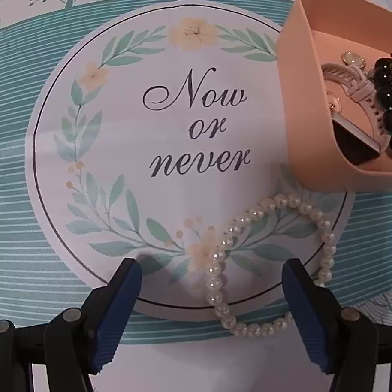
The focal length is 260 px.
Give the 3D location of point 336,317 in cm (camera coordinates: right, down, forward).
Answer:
(4.5, 4.0, 7.0)

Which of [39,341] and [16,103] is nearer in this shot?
[39,341]

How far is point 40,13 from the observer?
14.9cm

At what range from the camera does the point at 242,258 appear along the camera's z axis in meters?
0.130

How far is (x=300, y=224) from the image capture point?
13.5 cm

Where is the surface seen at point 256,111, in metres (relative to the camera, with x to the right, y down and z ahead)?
(0.034, -0.049, 0.144)

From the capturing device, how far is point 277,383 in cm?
12.0

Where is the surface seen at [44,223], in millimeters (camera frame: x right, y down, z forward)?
(-83, 15, 127)

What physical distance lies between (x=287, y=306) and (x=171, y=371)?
0.072 metres

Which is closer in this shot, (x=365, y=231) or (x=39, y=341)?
(x=39, y=341)

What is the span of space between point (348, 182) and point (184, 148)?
85 mm

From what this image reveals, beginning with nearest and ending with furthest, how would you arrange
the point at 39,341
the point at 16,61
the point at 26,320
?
the point at 39,341
the point at 26,320
the point at 16,61

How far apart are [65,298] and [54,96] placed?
11.8 cm

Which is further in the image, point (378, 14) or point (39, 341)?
point (378, 14)

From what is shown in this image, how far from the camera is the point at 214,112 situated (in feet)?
0.465

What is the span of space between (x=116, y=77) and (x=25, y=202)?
0.298 ft

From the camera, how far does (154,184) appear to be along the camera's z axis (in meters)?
0.134

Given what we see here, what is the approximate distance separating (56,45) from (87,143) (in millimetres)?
86

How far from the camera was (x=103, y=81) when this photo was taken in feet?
0.463

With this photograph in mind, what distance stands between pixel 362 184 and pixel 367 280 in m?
0.064

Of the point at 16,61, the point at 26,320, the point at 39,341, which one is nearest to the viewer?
the point at 39,341

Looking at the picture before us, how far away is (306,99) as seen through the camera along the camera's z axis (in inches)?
4.48

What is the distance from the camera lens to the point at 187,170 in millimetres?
136
